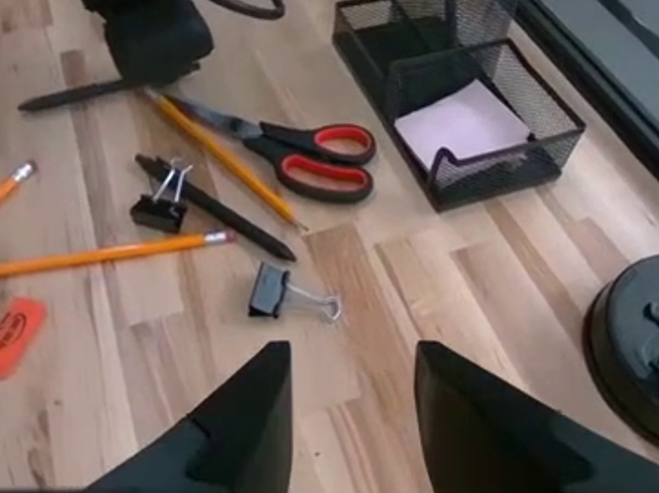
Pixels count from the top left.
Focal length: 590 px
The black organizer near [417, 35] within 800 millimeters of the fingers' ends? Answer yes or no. Yes.
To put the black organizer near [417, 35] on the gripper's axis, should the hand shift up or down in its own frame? Up.
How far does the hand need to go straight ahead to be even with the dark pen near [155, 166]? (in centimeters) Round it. Approximately 32 centimeters.
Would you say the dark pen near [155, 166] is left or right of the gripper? Left.
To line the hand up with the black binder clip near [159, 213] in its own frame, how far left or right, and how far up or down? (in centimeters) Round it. Left: 11 centimeters / down: 5 centimeters.
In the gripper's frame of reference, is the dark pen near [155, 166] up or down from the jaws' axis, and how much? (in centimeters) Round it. Down: 3 centimeters.
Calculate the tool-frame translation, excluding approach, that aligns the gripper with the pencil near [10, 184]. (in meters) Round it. Left: 0.22 meters / down: 0.04 meters.
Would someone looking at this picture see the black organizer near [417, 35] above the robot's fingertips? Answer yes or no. Yes.
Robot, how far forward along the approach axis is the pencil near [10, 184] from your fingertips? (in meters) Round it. Approximately 0.30 meters.
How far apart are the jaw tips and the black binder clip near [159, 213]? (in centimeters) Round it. Approximately 31 centimeters.
